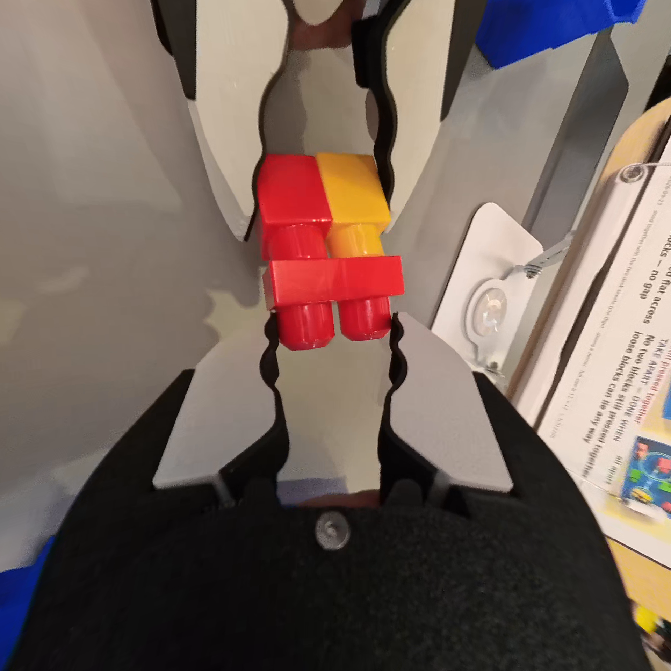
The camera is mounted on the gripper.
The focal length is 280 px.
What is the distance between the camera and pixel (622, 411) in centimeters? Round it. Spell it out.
Nineteen centimetres.
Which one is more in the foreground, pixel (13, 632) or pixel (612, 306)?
Pixel (13, 632).
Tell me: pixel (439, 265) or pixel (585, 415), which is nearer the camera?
Pixel (585, 415).
